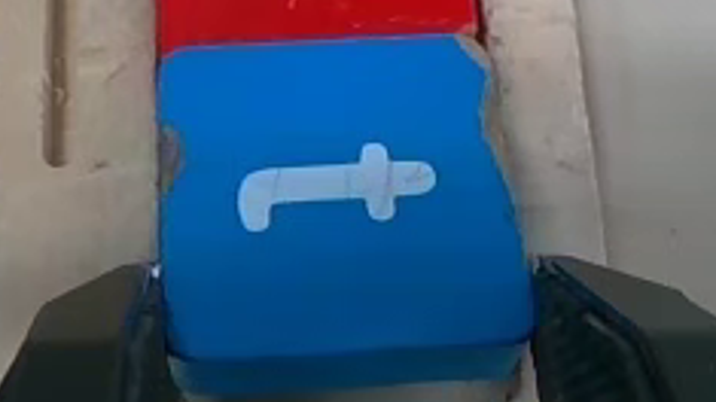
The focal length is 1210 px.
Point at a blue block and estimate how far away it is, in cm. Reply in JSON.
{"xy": [339, 217], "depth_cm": 9.5}
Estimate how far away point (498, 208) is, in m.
0.096
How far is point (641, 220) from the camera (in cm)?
11.7
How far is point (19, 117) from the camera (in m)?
0.121
